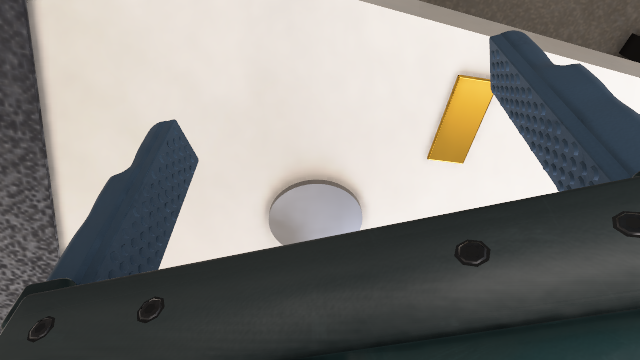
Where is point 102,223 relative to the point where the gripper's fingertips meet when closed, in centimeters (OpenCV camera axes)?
(-6.2, 3.9, -3.8)

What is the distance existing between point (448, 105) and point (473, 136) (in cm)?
3.0

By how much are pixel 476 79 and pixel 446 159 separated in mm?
56

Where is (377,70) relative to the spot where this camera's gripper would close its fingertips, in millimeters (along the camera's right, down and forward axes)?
(30, -37, 93)

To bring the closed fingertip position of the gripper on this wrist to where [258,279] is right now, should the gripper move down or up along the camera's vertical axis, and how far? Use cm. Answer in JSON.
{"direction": "down", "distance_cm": 4.3}

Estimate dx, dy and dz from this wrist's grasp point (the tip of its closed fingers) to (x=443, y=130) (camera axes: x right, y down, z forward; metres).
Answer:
(0.075, -0.004, 0.116)

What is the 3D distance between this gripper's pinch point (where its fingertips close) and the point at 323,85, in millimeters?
102

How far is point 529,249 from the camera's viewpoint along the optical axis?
57mm

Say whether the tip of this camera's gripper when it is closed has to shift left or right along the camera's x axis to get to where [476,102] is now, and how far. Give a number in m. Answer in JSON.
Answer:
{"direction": "right", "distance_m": 0.092}

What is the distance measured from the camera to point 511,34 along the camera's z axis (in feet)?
0.425

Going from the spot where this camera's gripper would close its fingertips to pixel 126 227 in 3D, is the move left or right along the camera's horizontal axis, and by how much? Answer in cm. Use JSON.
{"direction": "left", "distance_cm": 5.5}

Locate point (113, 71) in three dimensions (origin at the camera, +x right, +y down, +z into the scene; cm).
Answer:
(-11.7, -6.2, 23.8)

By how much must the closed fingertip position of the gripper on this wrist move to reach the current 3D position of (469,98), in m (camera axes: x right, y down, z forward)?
(0.087, -0.022, 0.103)

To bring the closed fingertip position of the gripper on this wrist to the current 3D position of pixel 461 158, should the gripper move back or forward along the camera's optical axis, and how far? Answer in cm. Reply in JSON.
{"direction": "forward", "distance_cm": 12.9}

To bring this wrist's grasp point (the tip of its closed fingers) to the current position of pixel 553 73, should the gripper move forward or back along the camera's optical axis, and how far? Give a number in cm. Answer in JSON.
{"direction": "back", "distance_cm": 4.3}

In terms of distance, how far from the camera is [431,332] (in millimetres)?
52

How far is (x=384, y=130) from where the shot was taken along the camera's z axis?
268 mm

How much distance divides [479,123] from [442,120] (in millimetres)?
24

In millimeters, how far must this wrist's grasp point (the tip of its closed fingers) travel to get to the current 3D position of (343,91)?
104

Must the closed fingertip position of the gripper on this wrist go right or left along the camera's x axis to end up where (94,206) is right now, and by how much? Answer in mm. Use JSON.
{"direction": "left", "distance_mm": 69}
